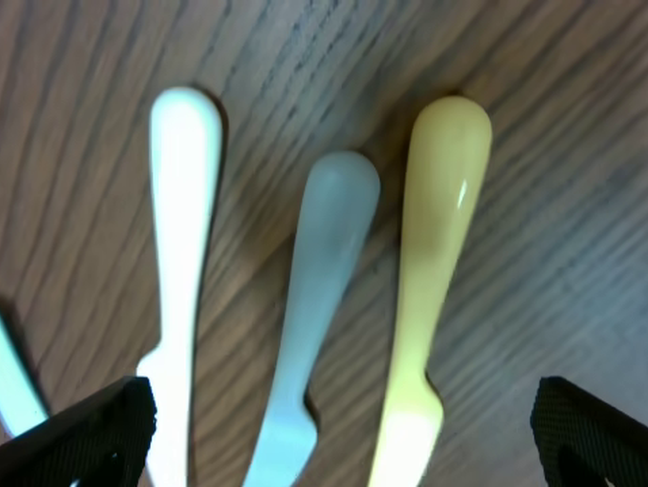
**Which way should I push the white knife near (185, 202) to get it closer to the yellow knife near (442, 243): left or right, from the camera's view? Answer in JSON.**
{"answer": "right"}

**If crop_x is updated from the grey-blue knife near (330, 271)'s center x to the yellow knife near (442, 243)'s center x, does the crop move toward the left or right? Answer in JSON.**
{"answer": "right"}

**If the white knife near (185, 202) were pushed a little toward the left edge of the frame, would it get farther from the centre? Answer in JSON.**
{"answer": "yes"}

